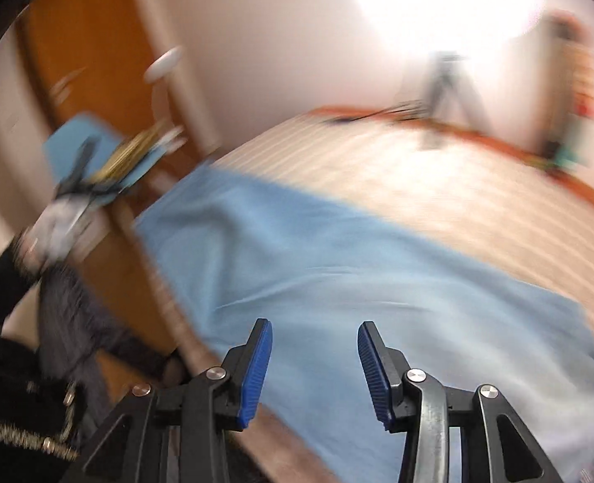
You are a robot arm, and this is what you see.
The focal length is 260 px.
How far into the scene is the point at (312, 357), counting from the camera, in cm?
20.1
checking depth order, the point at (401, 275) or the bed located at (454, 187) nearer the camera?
point at (401, 275)
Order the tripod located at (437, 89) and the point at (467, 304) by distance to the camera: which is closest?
point at (467, 304)
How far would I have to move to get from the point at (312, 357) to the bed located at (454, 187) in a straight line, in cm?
29.1
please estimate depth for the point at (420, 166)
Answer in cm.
35.4
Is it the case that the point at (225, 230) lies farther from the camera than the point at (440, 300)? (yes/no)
Yes
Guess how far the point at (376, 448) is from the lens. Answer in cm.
13.6
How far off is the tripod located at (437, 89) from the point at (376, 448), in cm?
55.1
